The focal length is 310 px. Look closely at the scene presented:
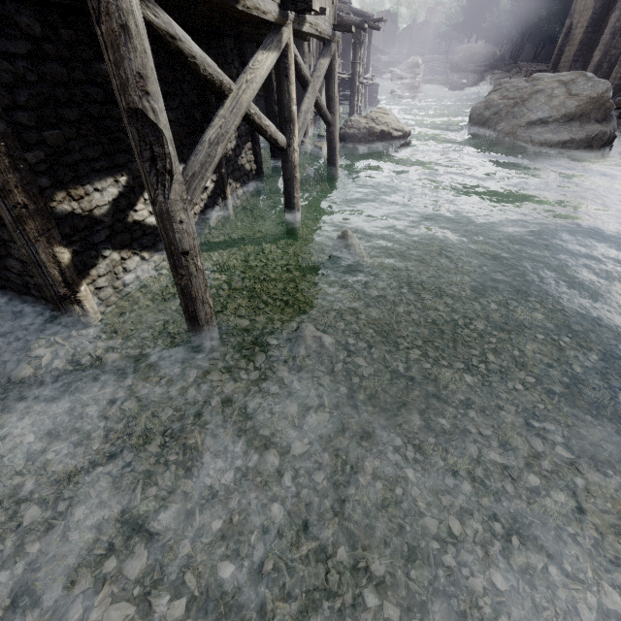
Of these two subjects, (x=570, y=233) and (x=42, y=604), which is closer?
(x=42, y=604)

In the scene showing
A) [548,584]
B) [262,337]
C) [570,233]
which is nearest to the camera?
[548,584]

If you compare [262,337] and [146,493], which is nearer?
[146,493]

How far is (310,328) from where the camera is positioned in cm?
532

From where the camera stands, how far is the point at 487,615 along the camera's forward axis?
2.82 m

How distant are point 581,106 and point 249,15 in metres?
17.0

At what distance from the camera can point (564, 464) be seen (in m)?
3.93

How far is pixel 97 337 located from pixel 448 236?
29.3ft

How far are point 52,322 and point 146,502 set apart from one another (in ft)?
12.6

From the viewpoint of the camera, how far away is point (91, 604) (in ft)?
8.98

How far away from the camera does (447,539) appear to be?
3.23 m

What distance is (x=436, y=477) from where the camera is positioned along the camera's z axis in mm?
3758

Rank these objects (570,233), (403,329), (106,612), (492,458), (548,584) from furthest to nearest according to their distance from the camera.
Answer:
(570,233) > (403,329) > (492,458) > (548,584) > (106,612)

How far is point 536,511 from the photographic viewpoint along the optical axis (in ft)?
11.5

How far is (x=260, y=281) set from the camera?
682cm

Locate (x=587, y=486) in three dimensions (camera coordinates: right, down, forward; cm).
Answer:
(332, 211, 372)

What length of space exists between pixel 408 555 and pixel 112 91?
7.79m

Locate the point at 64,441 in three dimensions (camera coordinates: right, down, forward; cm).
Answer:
(-305, 163, 386)

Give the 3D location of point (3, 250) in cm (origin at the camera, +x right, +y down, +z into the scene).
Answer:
(-471, -92, 477)

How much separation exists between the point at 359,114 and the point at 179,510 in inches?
1036

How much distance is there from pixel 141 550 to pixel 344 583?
201 cm

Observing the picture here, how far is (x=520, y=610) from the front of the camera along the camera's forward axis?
2.81 meters

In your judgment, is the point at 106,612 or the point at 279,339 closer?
the point at 106,612
